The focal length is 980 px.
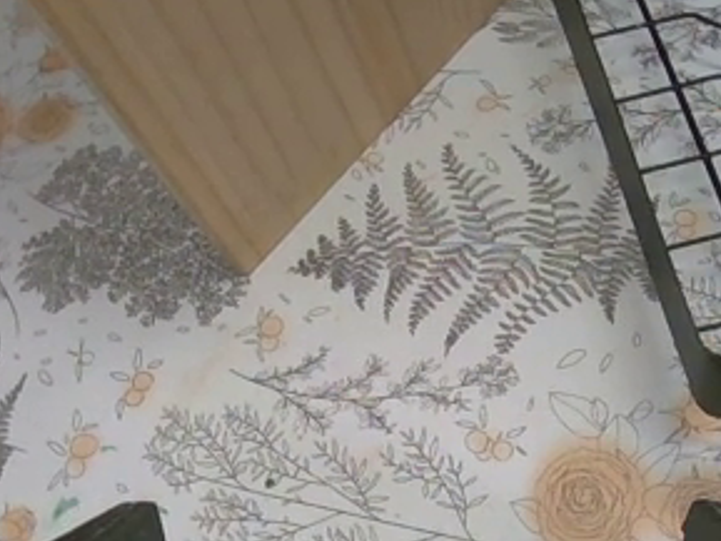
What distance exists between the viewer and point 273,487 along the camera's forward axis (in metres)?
0.388

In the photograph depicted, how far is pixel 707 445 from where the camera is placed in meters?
0.350

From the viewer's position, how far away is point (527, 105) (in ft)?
1.457

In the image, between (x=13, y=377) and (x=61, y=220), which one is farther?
(x=61, y=220)

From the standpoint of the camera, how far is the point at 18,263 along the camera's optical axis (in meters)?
0.478

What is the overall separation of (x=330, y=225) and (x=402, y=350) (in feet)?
0.235

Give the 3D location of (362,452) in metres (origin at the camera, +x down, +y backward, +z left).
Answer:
(0.072, -0.385, -0.001)

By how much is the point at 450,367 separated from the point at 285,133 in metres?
0.115

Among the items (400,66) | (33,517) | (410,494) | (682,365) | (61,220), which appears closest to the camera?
(682,365)

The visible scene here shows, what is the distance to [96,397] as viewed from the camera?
16.94 inches

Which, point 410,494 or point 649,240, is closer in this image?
point 649,240

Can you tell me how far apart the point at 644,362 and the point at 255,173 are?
172 millimetres

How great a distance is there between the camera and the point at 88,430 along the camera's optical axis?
423mm

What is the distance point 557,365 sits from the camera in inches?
14.99

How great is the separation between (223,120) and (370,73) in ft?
0.262

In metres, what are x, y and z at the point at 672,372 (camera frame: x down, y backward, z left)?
(0.039, -0.367, -0.119)

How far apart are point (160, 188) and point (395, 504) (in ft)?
0.647

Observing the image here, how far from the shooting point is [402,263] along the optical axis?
422mm

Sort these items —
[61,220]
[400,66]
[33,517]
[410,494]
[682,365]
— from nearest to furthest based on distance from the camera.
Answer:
[682,365] < [410,494] < [33,517] < [400,66] < [61,220]

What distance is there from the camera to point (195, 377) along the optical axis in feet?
1.383

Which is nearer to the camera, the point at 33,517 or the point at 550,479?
the point at 550,479

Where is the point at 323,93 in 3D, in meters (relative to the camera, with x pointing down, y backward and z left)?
(-0.071, -0.412, 0.015)

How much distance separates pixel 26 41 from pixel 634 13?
0.317m
